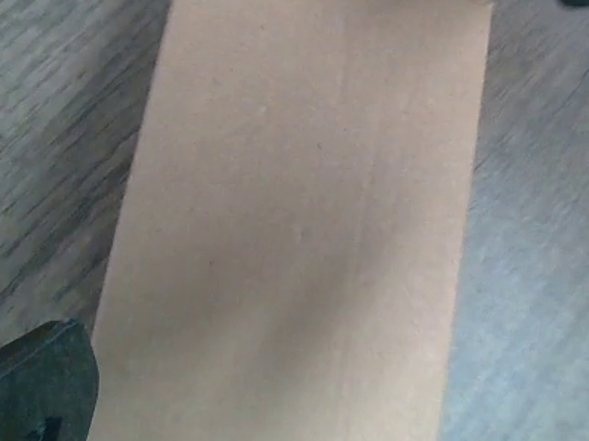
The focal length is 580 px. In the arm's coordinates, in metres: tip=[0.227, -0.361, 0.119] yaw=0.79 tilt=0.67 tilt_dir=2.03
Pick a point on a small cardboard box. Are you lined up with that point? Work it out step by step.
Small cardboard box: at (278, 311)
Spot straight below the gripper: (307, 320)
Gap right in the picture ≈ -0.008 m
Gap up in the picture ≈ 0.002 m
Picture right, in the arm's axes = (cos(yaw), sin(yaw)) = (cos(0.79), sin(0.79)) = (0.704, 0.710)
Picture up, in the arm's axes = (-sin(yaw), cos(yaw)) = (-0.710, 0.704)
Move = gap right · picture right + gap up · picture up = -0.008 · (0.704, 0.710) + 0.002 · (-0.710, 0.704) = (-0.007, -0.004) m
New position = tip + move = (0.227, -0.361) + (-0.007, -0.004) = (0.220, -0.365) m
Distance to move = √((-0.007)² + (-0.004)²) = 0.008 m
Lined up (within 0.02 m)? 0.008 < 0.02, so yes
